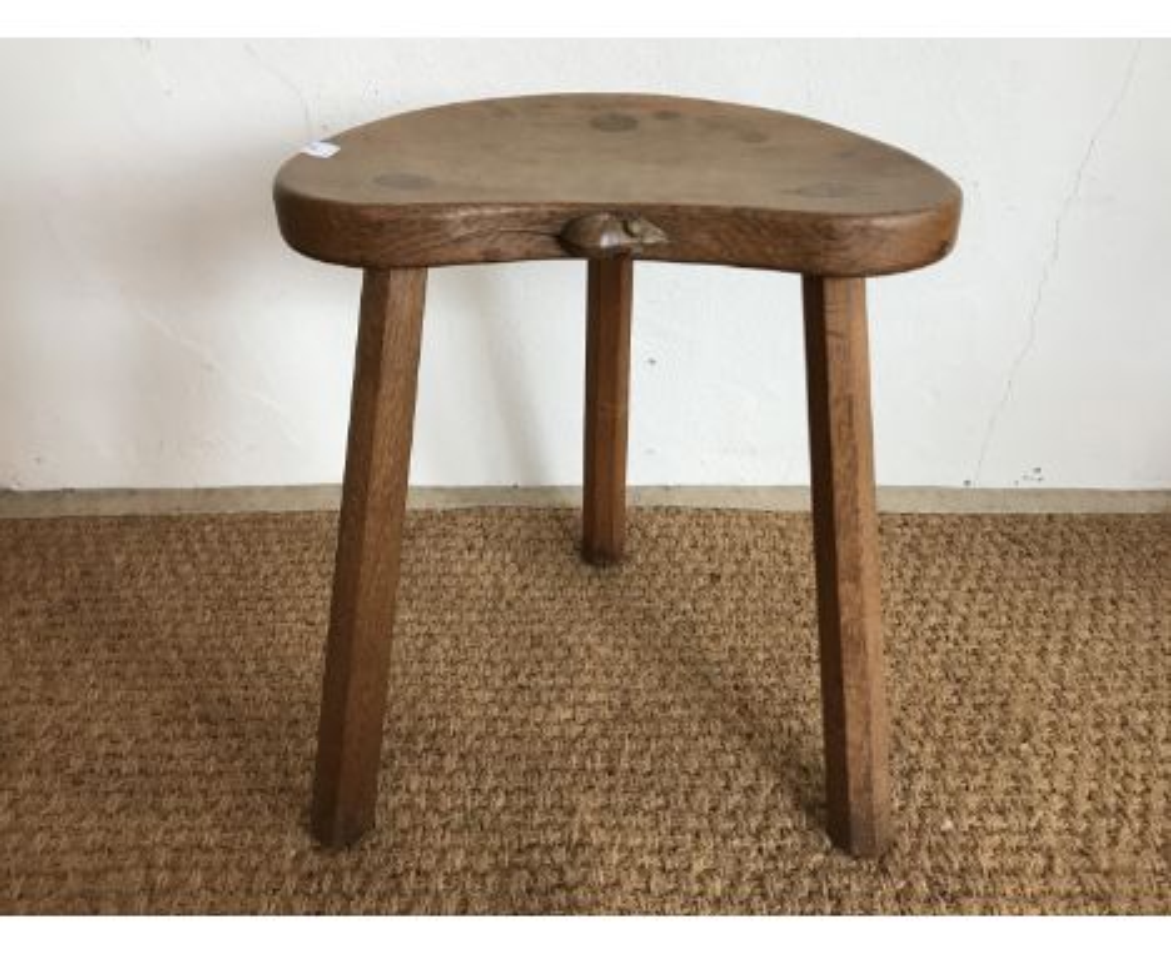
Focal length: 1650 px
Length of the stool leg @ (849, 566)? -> 32.7 centimeters
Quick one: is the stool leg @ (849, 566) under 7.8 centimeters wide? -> yes
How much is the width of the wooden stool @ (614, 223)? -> 33.1 centimeters
